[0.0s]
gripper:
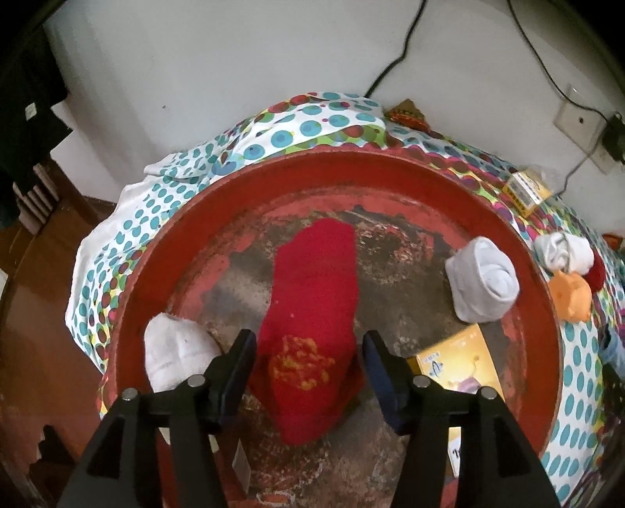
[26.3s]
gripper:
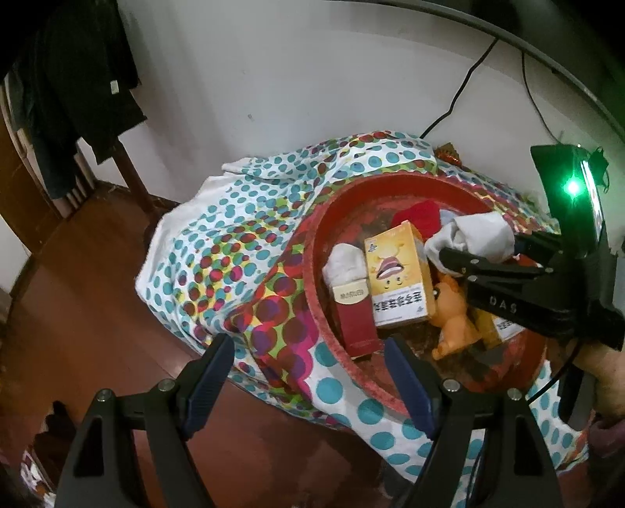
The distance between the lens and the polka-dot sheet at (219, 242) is 16.2 inches.
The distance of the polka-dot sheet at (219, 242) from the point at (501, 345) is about 18.1 inches.
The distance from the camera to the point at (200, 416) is 2.6 inches.
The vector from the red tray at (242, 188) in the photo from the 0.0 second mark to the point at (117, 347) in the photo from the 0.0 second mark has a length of 5.8 inches.
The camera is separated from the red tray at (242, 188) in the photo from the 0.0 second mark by 7.0 inches.
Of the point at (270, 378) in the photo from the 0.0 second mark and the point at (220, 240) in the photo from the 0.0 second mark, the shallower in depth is the point at (270, 378) in the photo from the 0.0 second mark.
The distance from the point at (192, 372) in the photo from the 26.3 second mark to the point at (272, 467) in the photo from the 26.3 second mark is 33.1 inches.
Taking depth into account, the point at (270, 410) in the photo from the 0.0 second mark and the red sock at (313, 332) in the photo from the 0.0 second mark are 1.8 inches apart.
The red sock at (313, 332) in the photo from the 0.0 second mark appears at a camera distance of 3.9 inches.
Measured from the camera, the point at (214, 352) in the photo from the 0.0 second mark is 4.9 inches away.
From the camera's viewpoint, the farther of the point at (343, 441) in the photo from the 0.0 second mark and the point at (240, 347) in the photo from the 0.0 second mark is the point at (343, 441) in the photo from the 0.0 second mark.
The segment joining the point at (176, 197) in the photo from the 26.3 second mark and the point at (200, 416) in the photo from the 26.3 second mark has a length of 49.0 inches.
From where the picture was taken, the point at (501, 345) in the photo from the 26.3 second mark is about 7.9 inches away.
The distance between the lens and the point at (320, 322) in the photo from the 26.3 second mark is 7.4 inches.
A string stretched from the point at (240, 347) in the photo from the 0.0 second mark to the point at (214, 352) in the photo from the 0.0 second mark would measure 1.5 inches.
